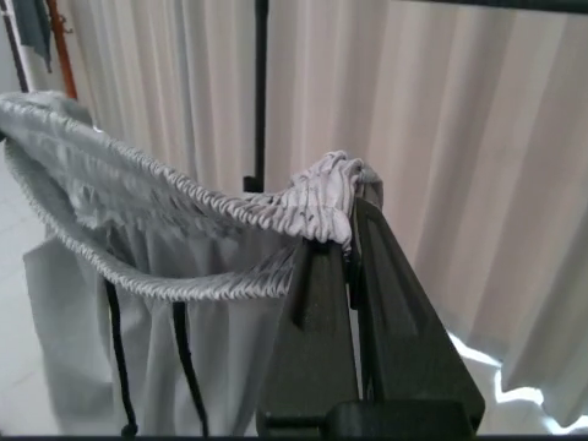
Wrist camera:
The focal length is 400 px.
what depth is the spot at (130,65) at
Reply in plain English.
From the lens, the spot at (130,65) is about 240 cm away.
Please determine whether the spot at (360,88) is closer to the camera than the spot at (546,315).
no
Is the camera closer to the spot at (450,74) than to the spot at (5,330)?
yes
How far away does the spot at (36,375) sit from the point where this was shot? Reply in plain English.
The distance from the camera to the spot at (36,375) is 128 cm.
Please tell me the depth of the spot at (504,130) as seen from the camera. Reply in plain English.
The image puts the spot at (504,130) at a depth of 110 cm.
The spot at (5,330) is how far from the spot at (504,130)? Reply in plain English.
The real-world distance between the spot at (504,130) and the spot at (5,330) is approximately 180 cm.
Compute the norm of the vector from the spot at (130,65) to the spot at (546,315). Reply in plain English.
The spot at (130,65) and the spot at (546,315) sit about 245 cm from each other.
